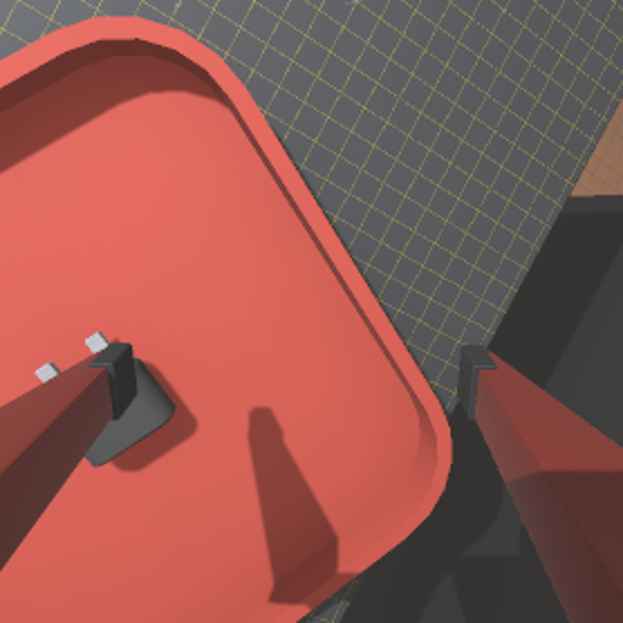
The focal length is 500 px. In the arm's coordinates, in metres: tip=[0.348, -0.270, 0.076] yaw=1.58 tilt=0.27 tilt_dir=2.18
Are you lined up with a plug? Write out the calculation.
Plug: pixel (135, 420)
Spot straight below the gripper: (271, 314)
Offset right in the image ≈ -0.057 m
Offset up in the image ≈ -0.037 m
Image right, in the arm's axes = (cos(yaw), sin(yaw)) = (cos(1.58), sin(1.58)) = (-0.009, 1.000)
Image up, in the arm's axes = (-sin(yaw), cos(yaw)) = (-1.000, -0.009)
Move = offset right · image right + offset up · image up = -0.057 · (-0.009, 1.000) + (-0.037) · (-1.000, -0.009) = (0.038, -0.057) m
Target = tip + move = (0.348, -0.270) + (0.038, -0.057) = (0.386, -0.327) m
Distance to move = √(0.038² + (-0.057)²) = 0.069 m
Lined up (within 0.02 m)? 0.069 ≥ 0.02, so no
